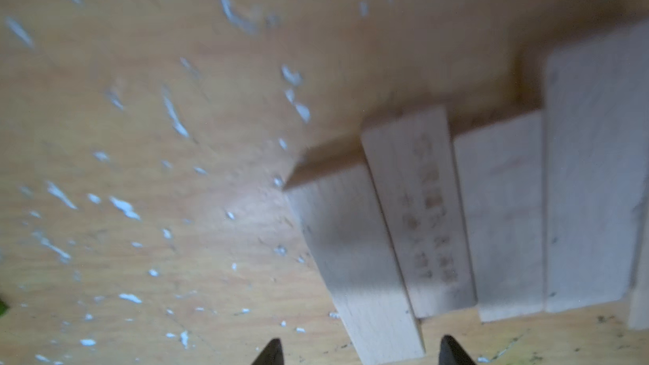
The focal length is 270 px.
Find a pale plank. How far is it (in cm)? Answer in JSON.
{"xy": [602, 75], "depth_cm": 6.6}
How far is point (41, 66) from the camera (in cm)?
8.2
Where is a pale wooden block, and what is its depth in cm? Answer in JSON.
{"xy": [331, 198], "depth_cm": 8.3}
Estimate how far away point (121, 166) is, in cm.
9.5
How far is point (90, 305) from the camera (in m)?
0.128
